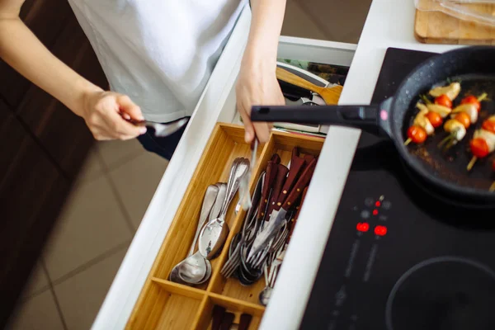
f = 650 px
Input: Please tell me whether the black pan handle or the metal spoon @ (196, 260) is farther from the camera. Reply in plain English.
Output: I'd go with the metal spoon.
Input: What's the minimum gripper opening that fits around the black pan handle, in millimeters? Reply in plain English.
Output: Probably around 26 millimeters.
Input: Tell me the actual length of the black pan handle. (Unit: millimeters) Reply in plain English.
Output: I'd say 195 millimeters.
